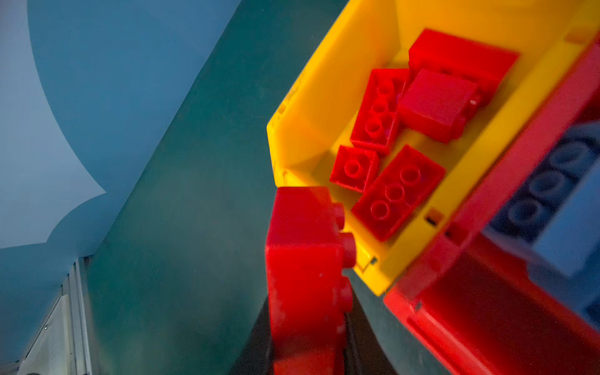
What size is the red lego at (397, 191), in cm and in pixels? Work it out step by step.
Actual size ≈ 6.0 cm
Edges: (367, 227), (427, 158)
Size in the image = sqrt((427 - 367)^2 + (227 - 158)^2) = 91 px
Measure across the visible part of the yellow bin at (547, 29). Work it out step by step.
Actual size ≈ 12.5 cm
Edges: (334, 23), (498, 156)
Size in the image = sqrt((498 - 334)^2 + (156 - 23)^2) = 211 px
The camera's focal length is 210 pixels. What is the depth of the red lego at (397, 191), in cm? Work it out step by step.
Distance from the camera = focal length * actual size / size in the image = 210 * 6.0 / 91 = 13.8 cm
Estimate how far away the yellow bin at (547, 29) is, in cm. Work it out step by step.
Distance from the camera = focal length * actual size / size in the image = 210 * 12.5 / 211 = 12.4 cm
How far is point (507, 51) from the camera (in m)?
0.142
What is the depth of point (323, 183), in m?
0.194
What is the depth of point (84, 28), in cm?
29.2
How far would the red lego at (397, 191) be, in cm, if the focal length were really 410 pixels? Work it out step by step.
Distance from the camera = focal length * actual size / size in the image = 410 * 6.0 / 91 = 27.0 cm
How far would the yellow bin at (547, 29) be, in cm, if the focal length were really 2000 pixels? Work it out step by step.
Distance from the camera = focal length * actual size / size in the image = 2000 * 12.5 / 211 = 118.5 cm
